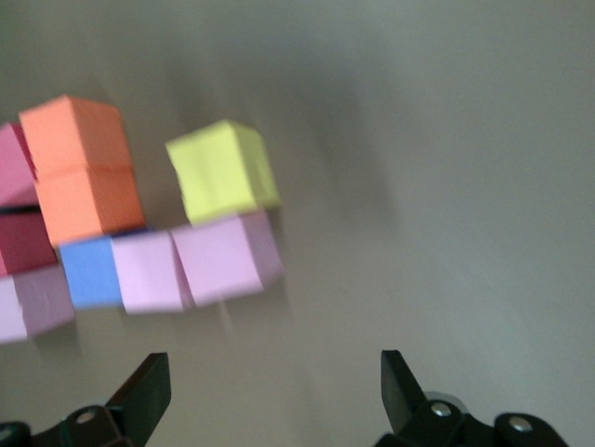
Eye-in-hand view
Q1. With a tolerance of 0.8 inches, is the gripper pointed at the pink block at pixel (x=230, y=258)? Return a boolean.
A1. False

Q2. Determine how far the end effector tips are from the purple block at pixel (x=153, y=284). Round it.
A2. 7 inches in a straight line.

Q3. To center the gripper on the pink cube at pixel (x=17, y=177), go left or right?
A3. Looks like left.

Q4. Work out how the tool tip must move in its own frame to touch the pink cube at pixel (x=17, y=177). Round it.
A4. It's 10 inches to the left, 3 inches up and 7 inches forward in the gripper's frame.

